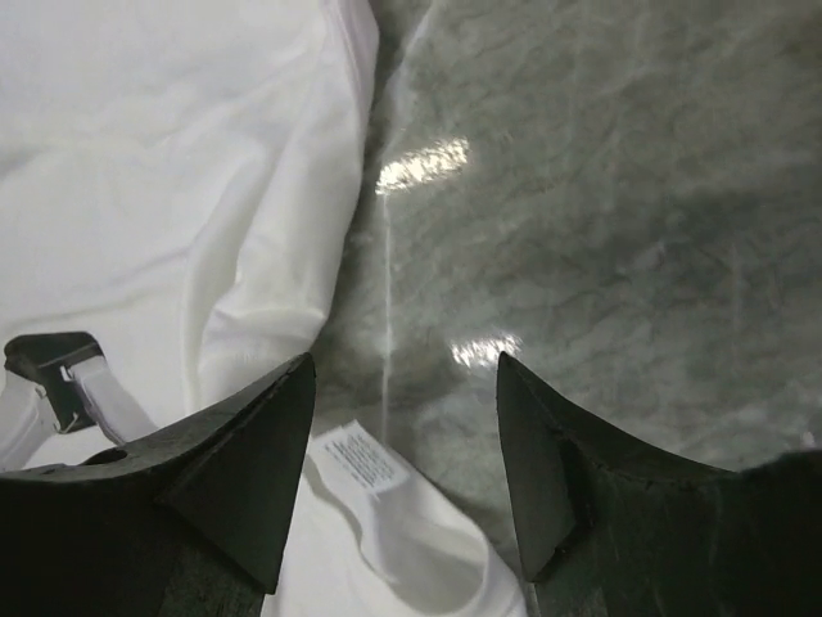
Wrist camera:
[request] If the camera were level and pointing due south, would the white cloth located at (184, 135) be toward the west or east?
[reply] east
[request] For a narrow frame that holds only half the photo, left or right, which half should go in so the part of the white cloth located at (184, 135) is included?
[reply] left
